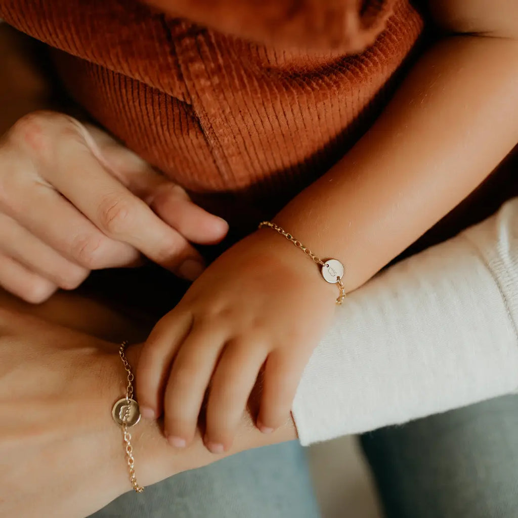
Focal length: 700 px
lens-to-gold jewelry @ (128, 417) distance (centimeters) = 26.0
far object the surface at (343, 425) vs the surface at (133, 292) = surface at (133, 292)
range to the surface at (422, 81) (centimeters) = 27.2
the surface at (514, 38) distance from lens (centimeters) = 26.4
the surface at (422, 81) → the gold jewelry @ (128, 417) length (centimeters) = 17.1
